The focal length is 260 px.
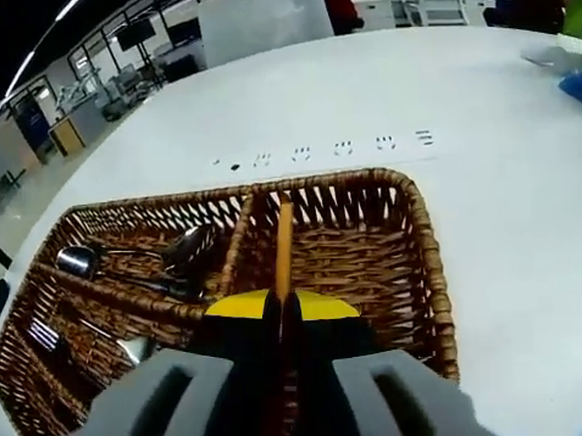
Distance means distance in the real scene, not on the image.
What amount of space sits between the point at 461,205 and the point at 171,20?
5.80 meters

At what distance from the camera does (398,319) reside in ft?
0.41

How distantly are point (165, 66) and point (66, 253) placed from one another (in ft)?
13.33

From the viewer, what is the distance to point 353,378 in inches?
2.34

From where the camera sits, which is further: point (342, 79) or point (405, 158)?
point (342, 79)

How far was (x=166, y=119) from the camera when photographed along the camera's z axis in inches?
18.52

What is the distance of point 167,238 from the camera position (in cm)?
21.5

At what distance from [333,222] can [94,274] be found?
0.23 metres

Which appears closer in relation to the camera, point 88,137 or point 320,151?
point 320,151

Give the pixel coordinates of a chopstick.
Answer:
(284, 238)

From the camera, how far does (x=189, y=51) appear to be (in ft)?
9.93

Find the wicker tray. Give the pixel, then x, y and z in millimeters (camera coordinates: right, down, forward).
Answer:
(427,264), at (56, 21, 96)

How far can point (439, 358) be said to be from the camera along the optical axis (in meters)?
0.07

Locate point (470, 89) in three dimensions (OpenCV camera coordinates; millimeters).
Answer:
(245, -159, 252)

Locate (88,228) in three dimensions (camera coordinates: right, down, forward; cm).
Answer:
(-23.9, 2.2, 23.9)

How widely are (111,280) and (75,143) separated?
15.855 feet

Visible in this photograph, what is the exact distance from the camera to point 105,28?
10.674ft

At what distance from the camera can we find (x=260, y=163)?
0.26 meters

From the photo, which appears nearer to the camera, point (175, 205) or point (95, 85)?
point (175, 205)
